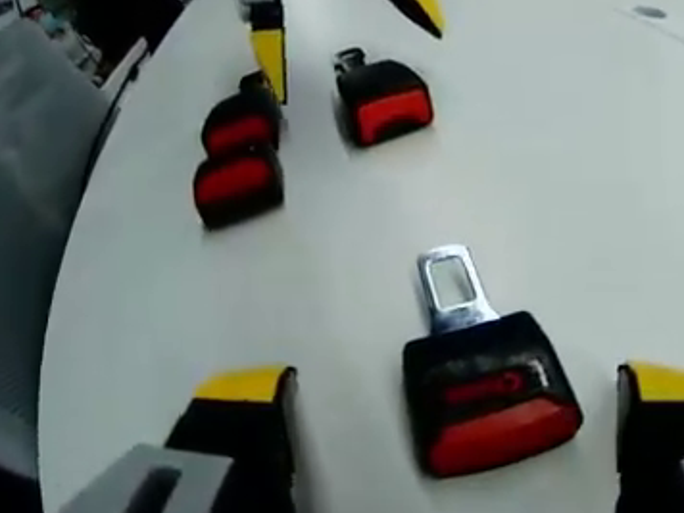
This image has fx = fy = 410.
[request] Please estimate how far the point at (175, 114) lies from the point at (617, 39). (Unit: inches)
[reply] ~16.7 in
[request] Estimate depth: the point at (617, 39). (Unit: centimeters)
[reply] It's roughly 25.8 cm from the lens.
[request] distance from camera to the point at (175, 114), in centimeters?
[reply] Depth: 35.9 cm.
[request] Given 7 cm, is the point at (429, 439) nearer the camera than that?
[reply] No.
